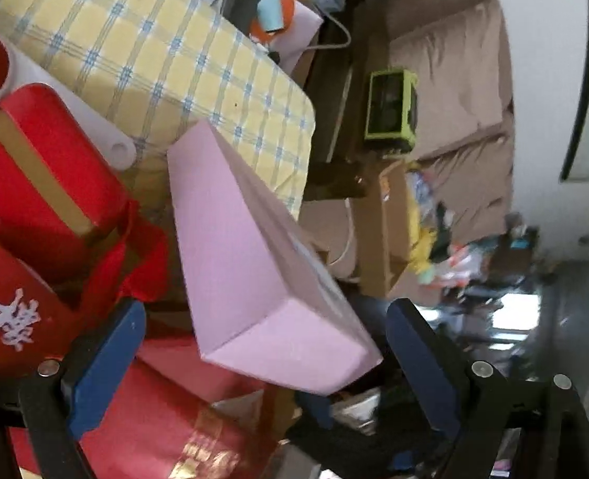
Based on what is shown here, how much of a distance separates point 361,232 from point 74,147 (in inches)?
32.68

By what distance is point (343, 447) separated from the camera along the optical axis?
0.188 meters

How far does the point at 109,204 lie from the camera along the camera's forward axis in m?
0.118

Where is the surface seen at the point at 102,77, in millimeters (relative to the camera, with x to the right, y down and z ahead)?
(-126, -105, 167)

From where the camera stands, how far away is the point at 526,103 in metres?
1.100

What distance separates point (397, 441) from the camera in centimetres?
21.5

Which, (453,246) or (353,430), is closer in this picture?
(353,430)

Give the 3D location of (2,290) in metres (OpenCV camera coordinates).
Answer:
(-0.100, 0.021, 0.078)

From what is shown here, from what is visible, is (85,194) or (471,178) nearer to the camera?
(85,194)

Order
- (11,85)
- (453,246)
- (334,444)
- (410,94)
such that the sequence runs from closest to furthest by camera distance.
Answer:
1. (11,85)
2. (334,444)
3. (410,94)
4. (453,246)

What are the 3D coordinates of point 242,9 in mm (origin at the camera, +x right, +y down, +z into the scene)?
(-85, -406, 464)

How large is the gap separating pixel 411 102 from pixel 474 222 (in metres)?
1.562

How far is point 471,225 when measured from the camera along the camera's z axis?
180.5 centimetres

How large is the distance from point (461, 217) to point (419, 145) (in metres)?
0.904

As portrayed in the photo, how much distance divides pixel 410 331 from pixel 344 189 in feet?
1.558

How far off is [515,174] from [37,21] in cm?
229.8

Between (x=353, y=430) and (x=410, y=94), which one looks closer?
(x=353, y=430)

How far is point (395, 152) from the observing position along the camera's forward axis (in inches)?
21.23

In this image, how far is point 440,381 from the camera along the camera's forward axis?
0.246 feet

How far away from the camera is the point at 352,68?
22.99 inches

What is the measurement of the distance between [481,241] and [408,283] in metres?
1.443

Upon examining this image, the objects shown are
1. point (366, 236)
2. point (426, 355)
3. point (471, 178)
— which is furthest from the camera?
point (471, 178)

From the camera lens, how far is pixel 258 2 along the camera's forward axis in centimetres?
47.1
